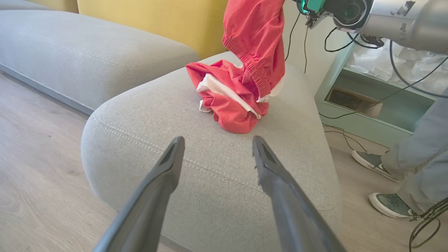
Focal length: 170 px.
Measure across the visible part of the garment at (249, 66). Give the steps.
Real span ≈ 20.8 cm
Edge pixels: (186, 66), (284, 66)
Apparent span = 284 - 186 = 98 px
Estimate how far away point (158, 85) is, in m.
0.451
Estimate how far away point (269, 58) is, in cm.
27.7
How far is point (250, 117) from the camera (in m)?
0.356
